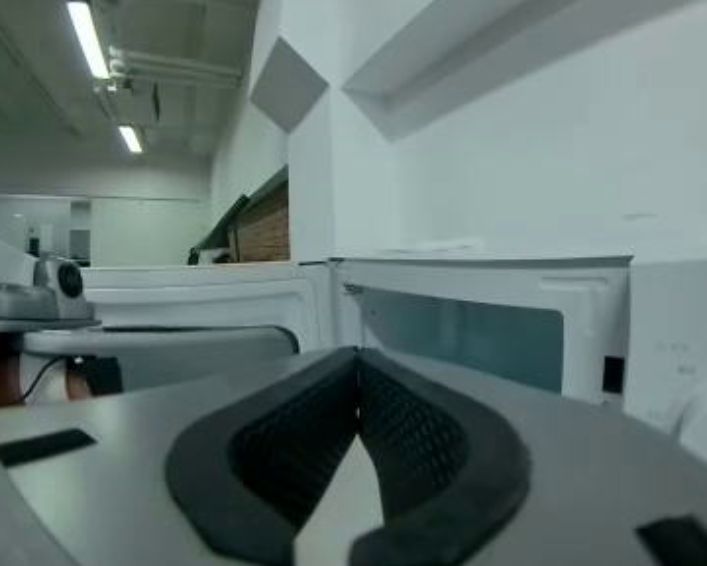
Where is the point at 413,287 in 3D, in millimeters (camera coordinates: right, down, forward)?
(56, 6, 280)

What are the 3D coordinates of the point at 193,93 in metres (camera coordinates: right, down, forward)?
(-2.131, -2.321, 3.055)

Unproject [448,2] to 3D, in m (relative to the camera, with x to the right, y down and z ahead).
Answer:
(0.181, -0.516, 0.382)

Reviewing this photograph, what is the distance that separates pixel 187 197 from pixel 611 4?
6.327 meters

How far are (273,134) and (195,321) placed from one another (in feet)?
4.629

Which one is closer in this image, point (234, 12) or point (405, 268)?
point (405, 268)

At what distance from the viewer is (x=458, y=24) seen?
17.52 inches

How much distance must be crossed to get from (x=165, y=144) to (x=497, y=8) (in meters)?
5.812

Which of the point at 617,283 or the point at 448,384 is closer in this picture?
the point at 448,384

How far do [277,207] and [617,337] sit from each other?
195.2 centimetres

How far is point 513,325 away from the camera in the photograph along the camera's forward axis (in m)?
0.467

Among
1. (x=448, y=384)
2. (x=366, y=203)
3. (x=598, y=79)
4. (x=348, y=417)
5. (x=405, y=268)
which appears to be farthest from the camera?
(x=366, y=203)

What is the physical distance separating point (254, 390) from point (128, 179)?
666.1cm

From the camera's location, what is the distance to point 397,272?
0.970ft

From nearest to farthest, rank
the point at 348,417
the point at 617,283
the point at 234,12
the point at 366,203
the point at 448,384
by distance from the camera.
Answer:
1. the point at 448,384
2. the point at 348,417
3. the point at 617,283
4. the point at 366,203
5. the point at 234,12

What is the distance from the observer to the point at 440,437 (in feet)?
0.241

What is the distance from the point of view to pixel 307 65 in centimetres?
67.0

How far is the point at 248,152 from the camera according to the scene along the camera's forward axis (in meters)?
2.032

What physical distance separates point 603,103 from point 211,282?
2.055ft

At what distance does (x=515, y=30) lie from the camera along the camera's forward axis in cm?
39.9

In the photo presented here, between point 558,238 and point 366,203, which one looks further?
point 366,203

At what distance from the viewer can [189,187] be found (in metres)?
5.247

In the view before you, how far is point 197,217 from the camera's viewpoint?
5.371m
